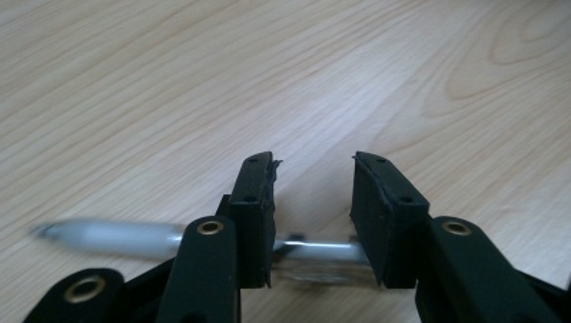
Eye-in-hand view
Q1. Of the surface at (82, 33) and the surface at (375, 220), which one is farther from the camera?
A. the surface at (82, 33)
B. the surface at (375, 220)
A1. A

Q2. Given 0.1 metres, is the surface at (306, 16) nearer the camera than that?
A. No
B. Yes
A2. A

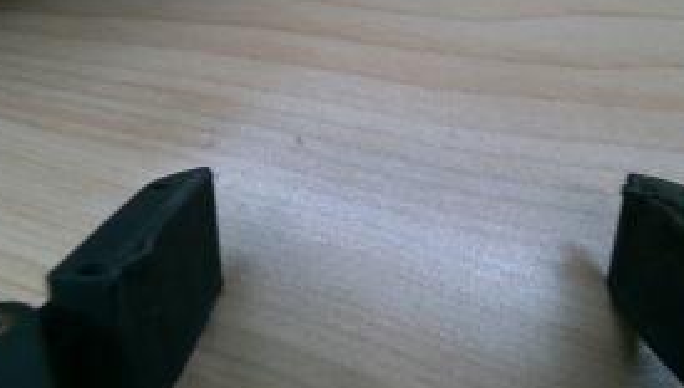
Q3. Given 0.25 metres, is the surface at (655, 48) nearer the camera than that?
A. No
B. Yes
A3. B

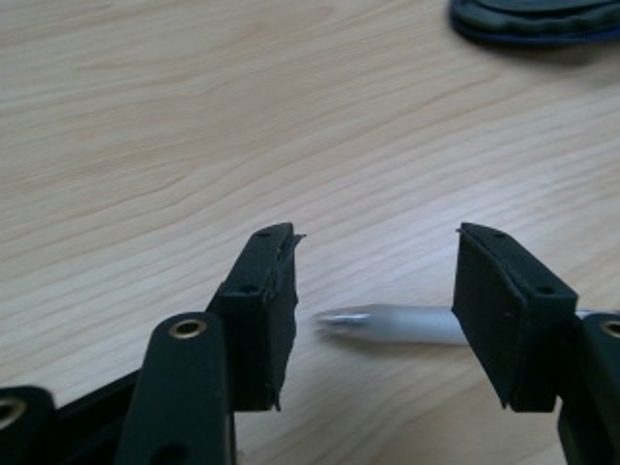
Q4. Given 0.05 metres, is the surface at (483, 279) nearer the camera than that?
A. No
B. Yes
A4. A

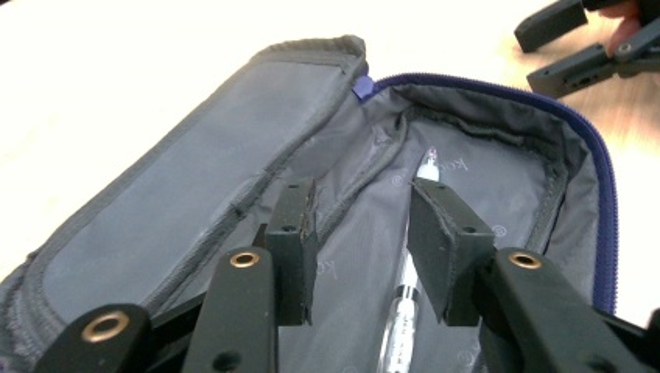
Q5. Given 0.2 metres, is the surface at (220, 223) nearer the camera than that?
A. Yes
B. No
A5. A

